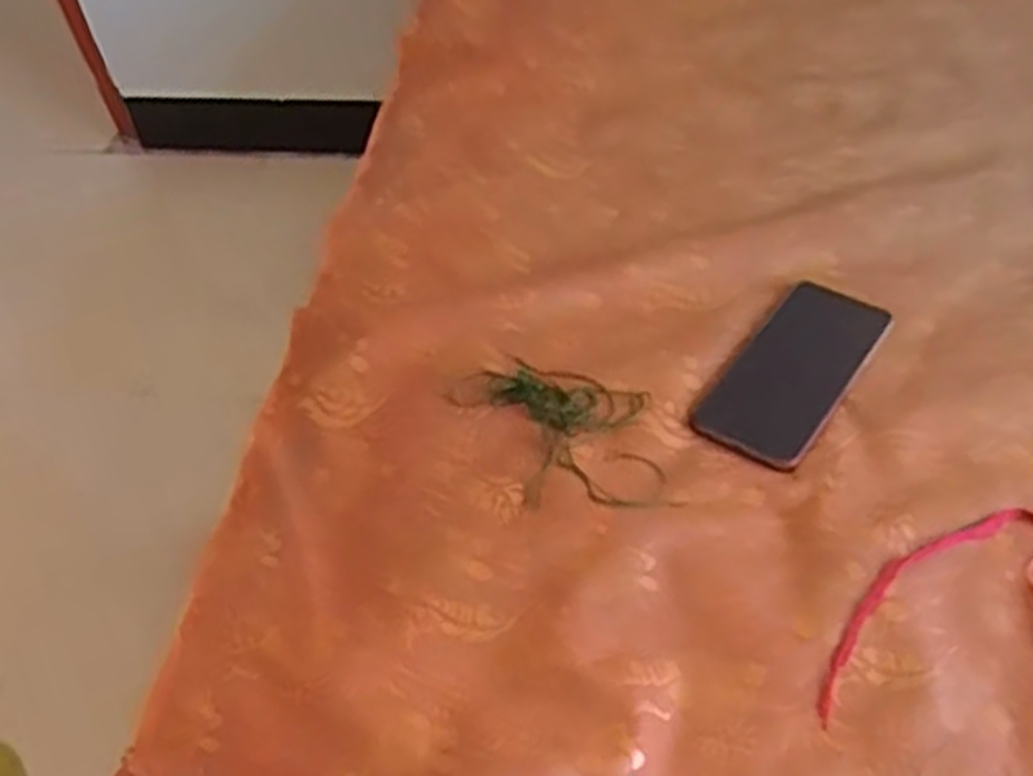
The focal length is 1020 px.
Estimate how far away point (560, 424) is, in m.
0.679
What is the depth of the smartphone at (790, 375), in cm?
69.7
